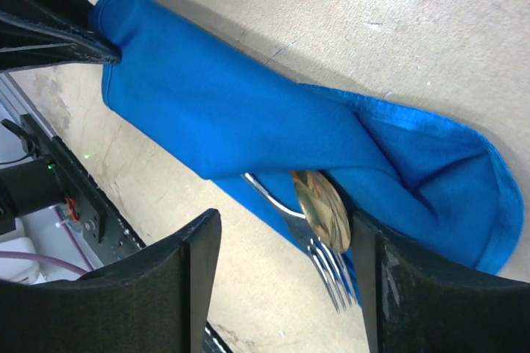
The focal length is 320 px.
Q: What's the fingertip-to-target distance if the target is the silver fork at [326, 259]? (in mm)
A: The gap is 47 mm.
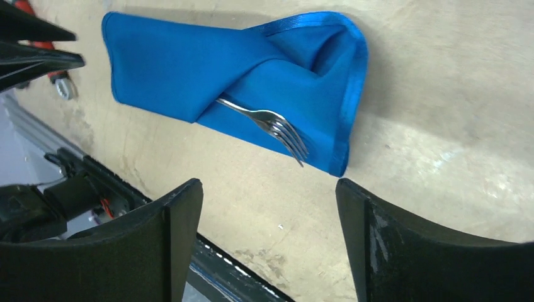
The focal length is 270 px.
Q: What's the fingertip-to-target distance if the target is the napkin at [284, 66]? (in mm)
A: The gap is 77 mm.
